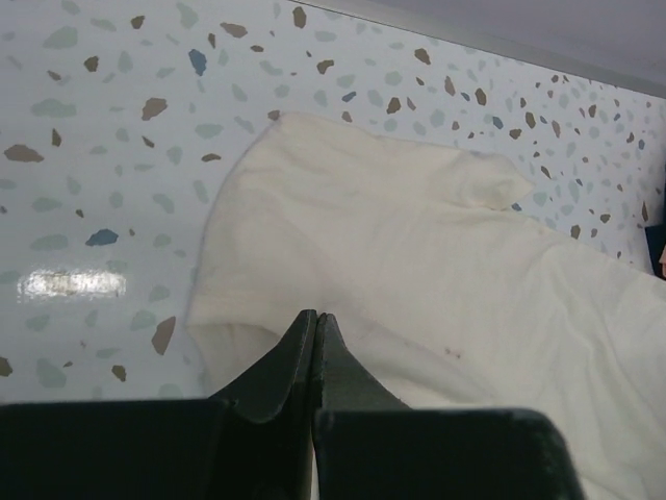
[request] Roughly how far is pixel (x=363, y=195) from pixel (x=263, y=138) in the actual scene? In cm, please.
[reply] About 9.8 centimeters
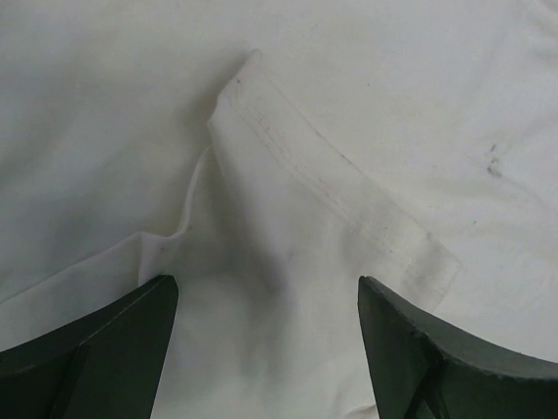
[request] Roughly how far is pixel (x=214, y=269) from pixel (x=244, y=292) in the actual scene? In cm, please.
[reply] About 1.8 centimeters
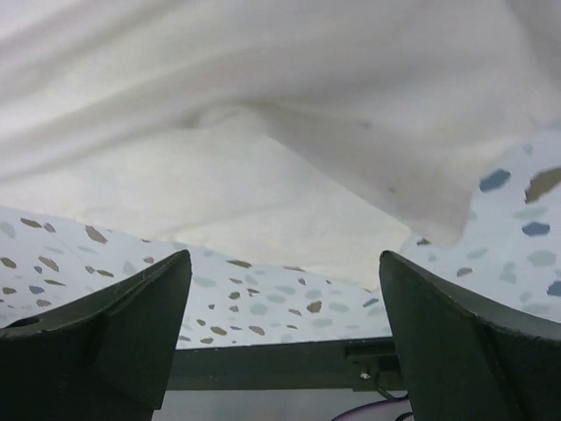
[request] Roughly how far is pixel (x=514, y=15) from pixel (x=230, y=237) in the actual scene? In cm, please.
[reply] About 18.6 centimeters
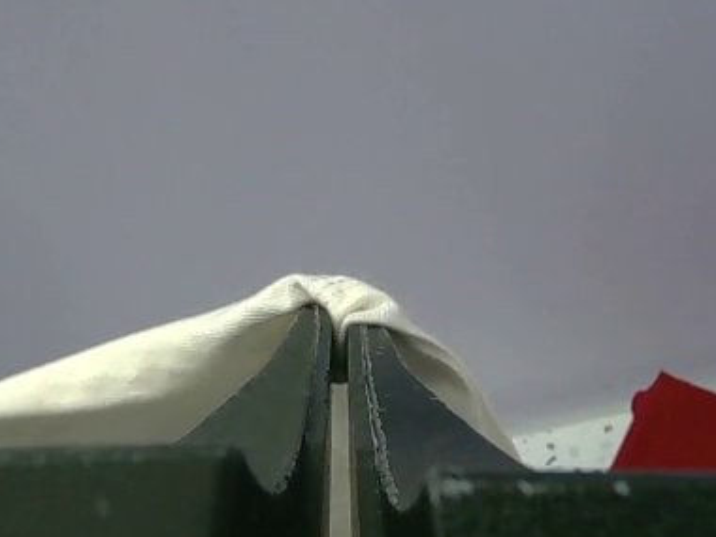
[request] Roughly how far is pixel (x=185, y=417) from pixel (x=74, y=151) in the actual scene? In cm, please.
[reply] About 64.9 centimeters
